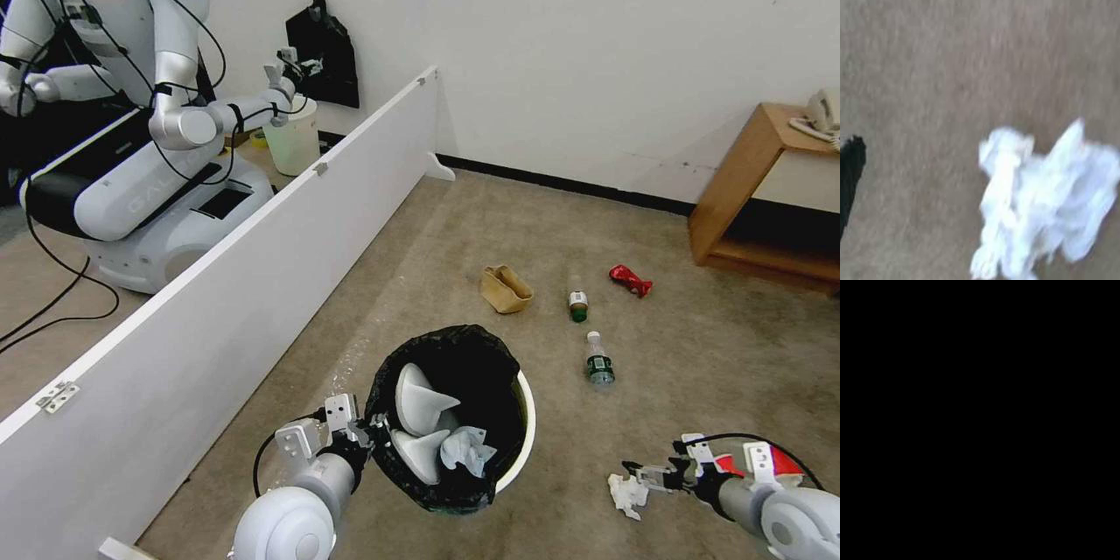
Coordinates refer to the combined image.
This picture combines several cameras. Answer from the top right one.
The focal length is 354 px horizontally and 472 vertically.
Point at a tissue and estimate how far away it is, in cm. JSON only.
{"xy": [1042, 209], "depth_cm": 21.1}
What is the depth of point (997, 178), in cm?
21.9
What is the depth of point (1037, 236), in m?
0.21
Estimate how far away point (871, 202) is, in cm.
25.0
